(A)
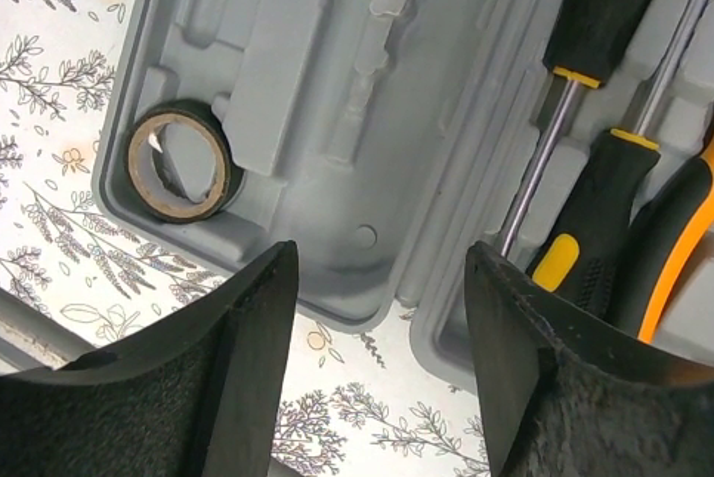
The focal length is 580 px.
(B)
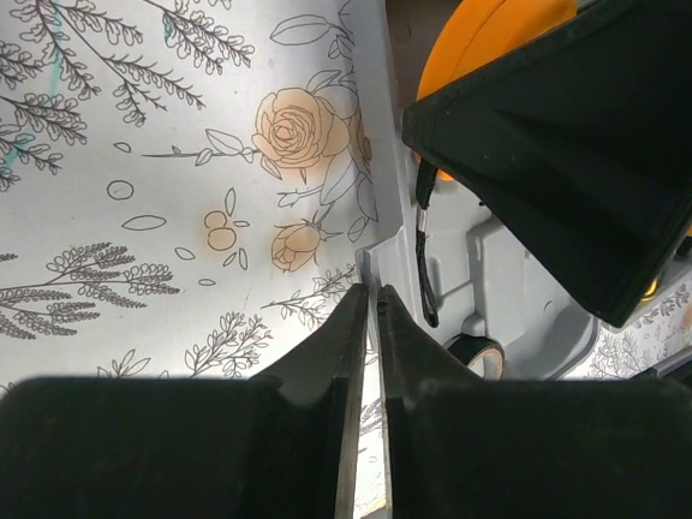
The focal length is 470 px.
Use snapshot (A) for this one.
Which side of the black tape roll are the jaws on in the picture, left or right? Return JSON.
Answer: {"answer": "right"}
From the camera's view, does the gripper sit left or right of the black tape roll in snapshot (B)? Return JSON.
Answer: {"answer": "left"}
